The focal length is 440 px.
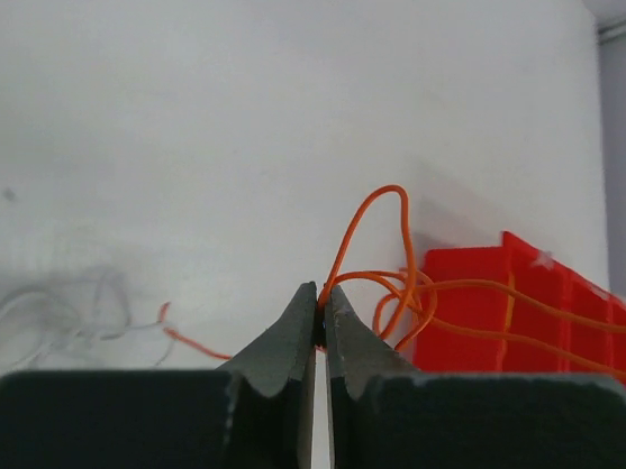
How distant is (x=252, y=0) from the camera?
0.937 feet

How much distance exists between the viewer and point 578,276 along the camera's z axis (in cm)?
40.6

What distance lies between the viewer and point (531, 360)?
1.267 feet

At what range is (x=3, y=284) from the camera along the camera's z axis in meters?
0.19

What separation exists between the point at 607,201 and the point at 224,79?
2.429 ft

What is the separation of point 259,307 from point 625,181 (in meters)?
0.74

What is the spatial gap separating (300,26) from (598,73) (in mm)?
672

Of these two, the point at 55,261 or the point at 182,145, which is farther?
the point at 182,145

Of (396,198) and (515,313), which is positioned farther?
(515,313)

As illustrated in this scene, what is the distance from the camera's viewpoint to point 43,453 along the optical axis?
31mm

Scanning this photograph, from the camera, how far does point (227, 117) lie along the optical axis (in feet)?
0.88

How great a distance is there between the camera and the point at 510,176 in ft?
1.64

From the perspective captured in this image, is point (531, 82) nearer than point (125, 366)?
No

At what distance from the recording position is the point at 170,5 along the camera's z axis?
249 mm

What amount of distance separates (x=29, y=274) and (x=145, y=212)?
5.9cm

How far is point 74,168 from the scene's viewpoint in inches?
8.31

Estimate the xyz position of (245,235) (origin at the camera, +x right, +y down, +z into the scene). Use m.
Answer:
(-0.041, 0.000, 0.269)

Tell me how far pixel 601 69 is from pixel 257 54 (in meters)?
0.76

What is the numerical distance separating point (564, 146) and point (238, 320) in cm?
56.4

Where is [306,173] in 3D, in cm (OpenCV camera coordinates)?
(-0.4, -4.2, 30.3)

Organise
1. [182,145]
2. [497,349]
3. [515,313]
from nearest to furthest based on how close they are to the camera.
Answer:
1. [182,145]
2. [497,349]
3. [515,313]

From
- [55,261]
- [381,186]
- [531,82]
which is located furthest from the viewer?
[531,82]

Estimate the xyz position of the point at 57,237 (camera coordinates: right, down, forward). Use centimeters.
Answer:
(-11.7, 0.1, 20.4)
